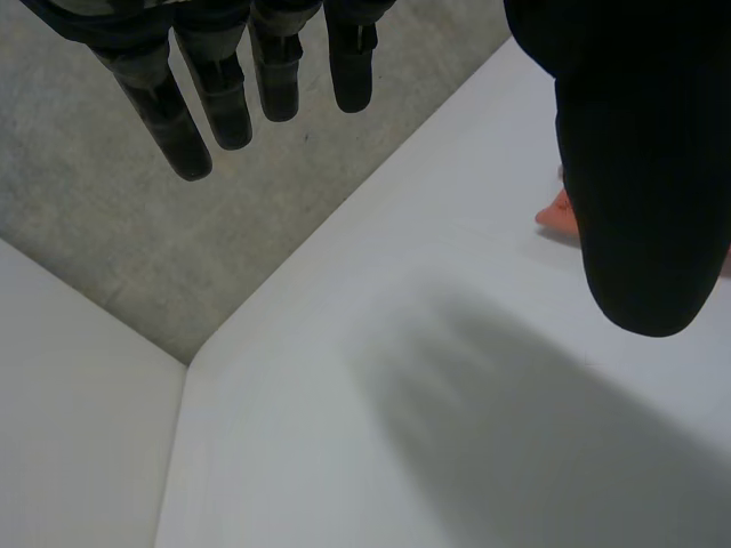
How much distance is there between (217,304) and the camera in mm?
654

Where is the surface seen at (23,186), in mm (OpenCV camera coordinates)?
(-420, -112, 544)

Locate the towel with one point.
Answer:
(555, 214)

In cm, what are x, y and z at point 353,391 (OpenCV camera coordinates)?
(-0.9, 7.8, 31.0)

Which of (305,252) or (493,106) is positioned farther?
(305,252)

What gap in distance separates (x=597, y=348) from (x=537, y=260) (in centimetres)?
8.0

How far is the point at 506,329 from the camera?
24.6 centimetres

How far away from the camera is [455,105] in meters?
0.60

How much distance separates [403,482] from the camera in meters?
0.23

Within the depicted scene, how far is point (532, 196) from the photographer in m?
0.32

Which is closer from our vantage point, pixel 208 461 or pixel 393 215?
pixel 208 461

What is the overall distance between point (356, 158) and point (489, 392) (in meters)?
0.48

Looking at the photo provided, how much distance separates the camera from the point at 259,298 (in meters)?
0.61

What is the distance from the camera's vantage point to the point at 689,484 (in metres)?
0.14

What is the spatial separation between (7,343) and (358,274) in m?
0.34

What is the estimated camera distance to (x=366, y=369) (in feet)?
1.04

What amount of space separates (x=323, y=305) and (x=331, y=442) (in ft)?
0.58
